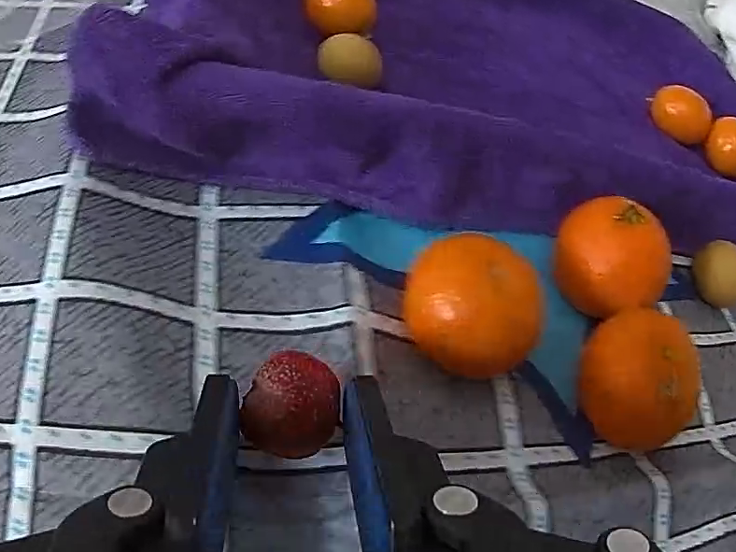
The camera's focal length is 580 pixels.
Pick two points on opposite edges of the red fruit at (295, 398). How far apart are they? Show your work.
Actual size: about 2.4 cm
Edge pixels: (276, 457), (310, 354)
Apparent size = sqrt((310 - 276)^2 + (457 - 354)^2) = 108 px
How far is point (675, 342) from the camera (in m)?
0.133
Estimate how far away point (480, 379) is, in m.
0.152
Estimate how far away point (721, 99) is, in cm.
28.4
